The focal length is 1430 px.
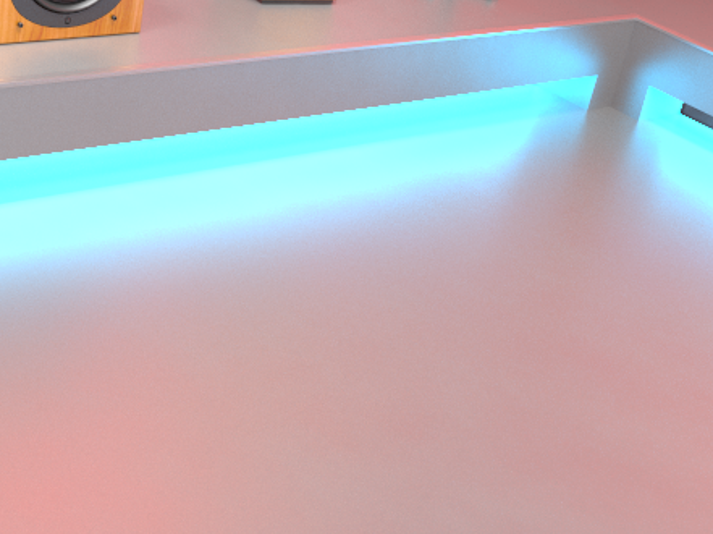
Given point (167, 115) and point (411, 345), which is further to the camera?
point (167, 115)

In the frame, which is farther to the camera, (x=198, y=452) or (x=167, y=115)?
(x=167, y=115)

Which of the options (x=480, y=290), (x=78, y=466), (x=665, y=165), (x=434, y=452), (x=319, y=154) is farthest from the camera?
(x=665, y=165)

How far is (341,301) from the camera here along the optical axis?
2649 millimetres

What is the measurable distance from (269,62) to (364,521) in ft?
4.13

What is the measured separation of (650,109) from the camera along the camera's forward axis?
3.93m

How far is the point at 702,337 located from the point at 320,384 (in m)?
0.86

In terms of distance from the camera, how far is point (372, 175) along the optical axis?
3.21 meters

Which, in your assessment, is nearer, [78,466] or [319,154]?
[78,466]

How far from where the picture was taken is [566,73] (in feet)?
12.3

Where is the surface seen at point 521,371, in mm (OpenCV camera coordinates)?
(293, 186, 2548)

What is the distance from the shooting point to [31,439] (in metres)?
2.08

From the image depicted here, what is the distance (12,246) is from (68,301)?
0.68ft

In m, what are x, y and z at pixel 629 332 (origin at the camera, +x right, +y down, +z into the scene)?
(0.53, 0.13, 2.77)

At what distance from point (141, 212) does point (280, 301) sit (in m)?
0.39

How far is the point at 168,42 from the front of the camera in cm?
296

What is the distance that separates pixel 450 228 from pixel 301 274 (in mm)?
450

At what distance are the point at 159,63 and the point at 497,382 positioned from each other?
933 mm

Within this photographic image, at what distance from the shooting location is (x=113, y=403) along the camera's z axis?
7.23 ft

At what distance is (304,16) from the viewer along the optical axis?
330 centimetres

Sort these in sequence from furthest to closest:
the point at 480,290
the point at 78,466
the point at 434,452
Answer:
1. the point at 480,290
2. the point at 434,452
3. the point at 78,466

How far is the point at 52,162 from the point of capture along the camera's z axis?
2942 mm

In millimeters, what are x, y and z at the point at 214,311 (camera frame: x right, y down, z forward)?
(-251, 79, 2523)
